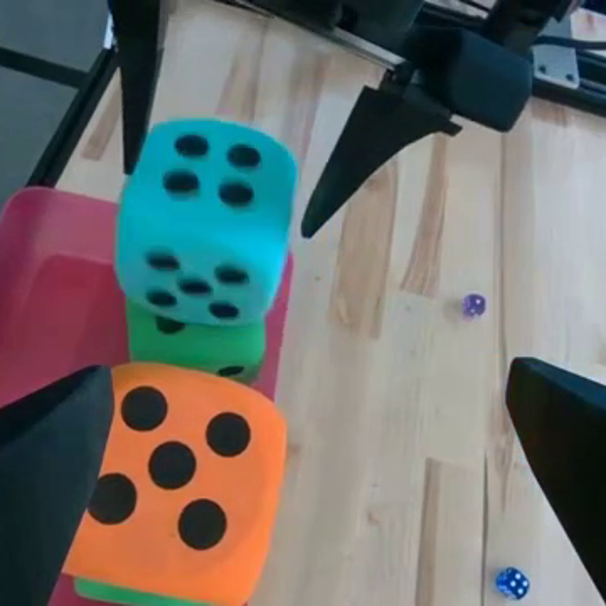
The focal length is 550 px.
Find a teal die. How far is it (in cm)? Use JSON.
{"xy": [204, 212], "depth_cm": 24.7}
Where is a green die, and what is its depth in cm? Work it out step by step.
Position in the image: (219, 350)
Edges: (129, 333), (263, 354)
Size in the image = √((263 - 129)² + (354 - 333)²) = 136 px
Actual size ≈ 7.7 cm
Depth = focal length × actual size / size in the image = 550 × 7.7 / 136 = 31.1 cm
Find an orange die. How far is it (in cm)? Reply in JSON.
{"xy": [170, 541], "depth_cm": 18.6}
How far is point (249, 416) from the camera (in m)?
0.210
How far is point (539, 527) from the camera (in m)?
0.372
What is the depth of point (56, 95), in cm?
152.8
